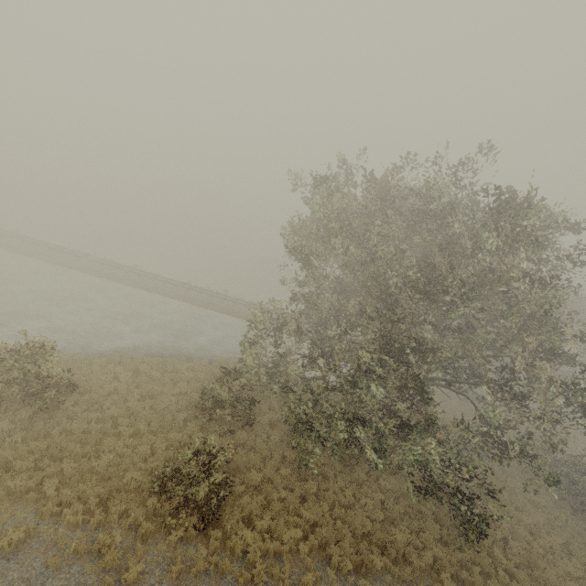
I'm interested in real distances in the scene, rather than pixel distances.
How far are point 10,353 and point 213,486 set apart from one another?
9.53 m

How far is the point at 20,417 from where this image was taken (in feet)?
39.3

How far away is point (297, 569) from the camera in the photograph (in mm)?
9977

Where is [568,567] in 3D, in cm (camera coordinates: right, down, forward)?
(1265, 1261, 1347)

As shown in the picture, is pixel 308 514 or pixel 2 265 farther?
pixel 2 265

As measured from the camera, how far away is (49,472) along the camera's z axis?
10422mm

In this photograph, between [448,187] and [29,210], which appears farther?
[29,210]

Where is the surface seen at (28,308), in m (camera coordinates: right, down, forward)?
(-19.47, 1.11, 21.59)

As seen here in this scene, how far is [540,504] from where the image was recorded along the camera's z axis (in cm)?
1728

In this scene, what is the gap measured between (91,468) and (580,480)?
2656 cm

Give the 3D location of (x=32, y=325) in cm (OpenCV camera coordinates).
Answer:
(-1735, 217, 1952)

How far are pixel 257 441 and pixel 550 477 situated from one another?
12439 mm

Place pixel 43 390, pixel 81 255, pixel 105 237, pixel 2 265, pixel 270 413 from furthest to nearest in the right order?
pixel 105 237 > pixel 81 255 > pixel 2 265 > pixel 270 413 > pixel 43 390

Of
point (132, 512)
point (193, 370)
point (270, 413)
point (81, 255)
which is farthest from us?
point (81, 255)

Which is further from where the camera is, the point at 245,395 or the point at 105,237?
the point at 105,237

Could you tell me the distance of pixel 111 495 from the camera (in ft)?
34.1

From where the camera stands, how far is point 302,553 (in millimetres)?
10398

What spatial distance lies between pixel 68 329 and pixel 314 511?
19.6 meters

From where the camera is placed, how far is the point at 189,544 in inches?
382

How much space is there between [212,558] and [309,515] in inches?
162
